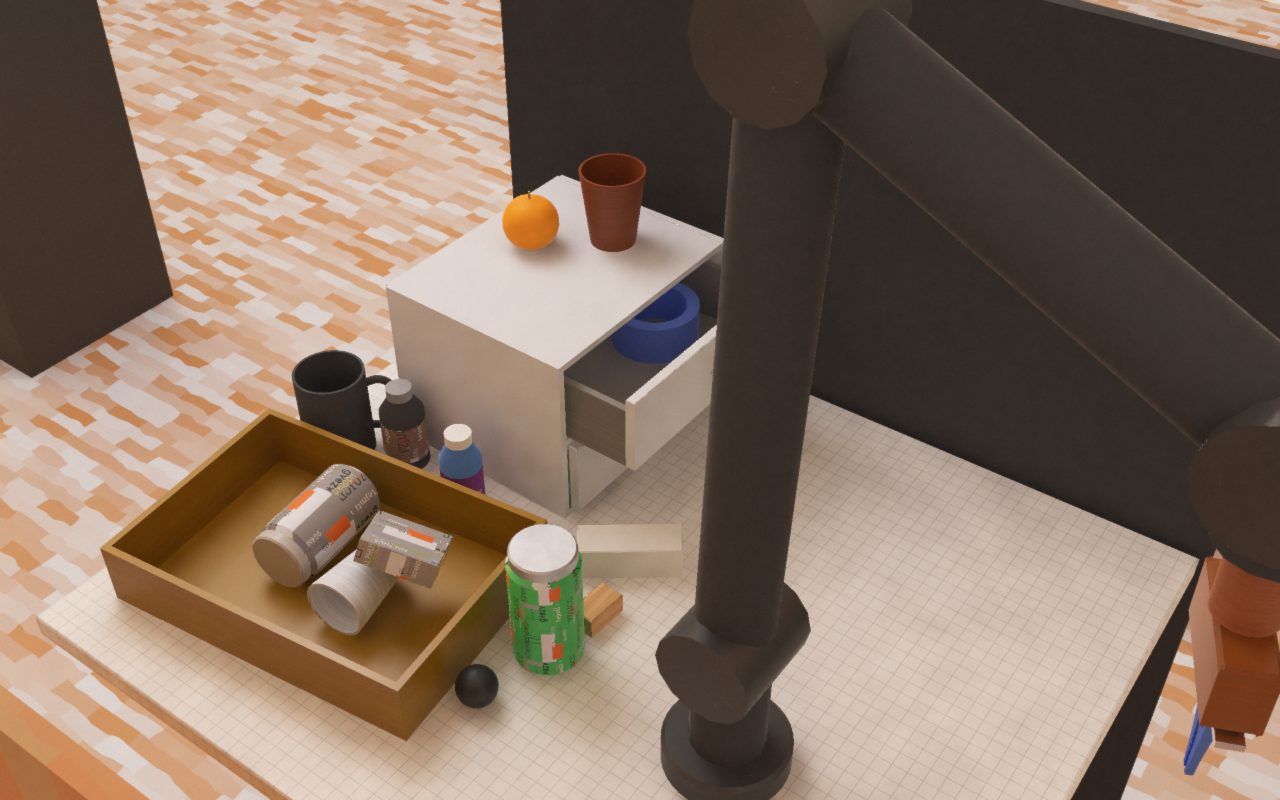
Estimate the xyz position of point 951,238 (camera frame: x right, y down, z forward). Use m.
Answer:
(0.339, -0.176, 1.485)

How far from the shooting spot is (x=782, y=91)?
792mm

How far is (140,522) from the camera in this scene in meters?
1.436

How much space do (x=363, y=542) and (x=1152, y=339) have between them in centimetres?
84.6

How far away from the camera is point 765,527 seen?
1.051 metres

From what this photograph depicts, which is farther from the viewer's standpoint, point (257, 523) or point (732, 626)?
point (257, 523)

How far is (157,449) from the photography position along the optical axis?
3.043 m

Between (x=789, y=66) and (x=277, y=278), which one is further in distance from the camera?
(x=277, y=278)

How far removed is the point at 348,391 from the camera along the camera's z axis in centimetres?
155.1

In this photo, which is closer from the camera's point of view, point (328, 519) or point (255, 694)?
point (255, 694)

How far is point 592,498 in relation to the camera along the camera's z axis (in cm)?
155.7

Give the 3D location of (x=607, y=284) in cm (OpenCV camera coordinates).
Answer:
(-3.6, -13.0, 153.3)

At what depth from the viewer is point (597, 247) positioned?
1587 mm

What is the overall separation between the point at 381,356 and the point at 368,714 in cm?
206.6

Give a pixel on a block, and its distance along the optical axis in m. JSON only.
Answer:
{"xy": [631, 550], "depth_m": 1.451}

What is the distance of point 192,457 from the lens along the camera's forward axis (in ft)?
9.915

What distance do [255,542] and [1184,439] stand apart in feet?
3.234

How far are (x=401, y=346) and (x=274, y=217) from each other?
7.857 feet
